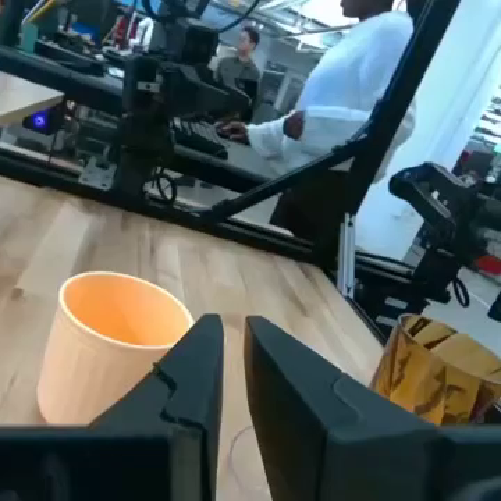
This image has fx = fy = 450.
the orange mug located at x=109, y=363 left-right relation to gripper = left
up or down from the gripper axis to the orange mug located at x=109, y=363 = down
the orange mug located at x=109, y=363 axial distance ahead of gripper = 0.115 metres
